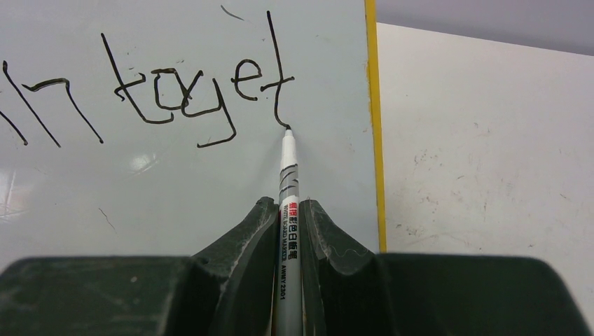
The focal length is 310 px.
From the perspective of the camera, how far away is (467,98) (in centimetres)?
40.8

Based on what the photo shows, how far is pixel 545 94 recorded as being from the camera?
403mm

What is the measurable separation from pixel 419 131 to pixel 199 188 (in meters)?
0.294

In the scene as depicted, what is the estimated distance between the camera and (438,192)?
0.342 meters

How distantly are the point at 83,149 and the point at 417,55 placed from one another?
44.6cm

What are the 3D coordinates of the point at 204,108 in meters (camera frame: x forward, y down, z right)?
(0.178, -0.035, -0.053)

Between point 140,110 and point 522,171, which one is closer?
point 140,110

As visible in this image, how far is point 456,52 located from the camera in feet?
1.491

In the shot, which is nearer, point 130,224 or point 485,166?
point 130,224

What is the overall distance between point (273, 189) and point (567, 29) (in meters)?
0.496

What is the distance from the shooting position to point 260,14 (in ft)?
0.530

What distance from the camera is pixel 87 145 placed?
0.178 meters

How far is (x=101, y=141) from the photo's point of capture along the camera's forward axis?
0.178 meters

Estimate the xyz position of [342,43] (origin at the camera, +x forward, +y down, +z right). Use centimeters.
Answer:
(17.4, -7.1, 2.8)

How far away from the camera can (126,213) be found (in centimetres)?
20.0

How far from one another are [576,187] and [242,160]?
375 millimetres

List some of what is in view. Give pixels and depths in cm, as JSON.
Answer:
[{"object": "marker", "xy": [287, 232], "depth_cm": 11.7}]
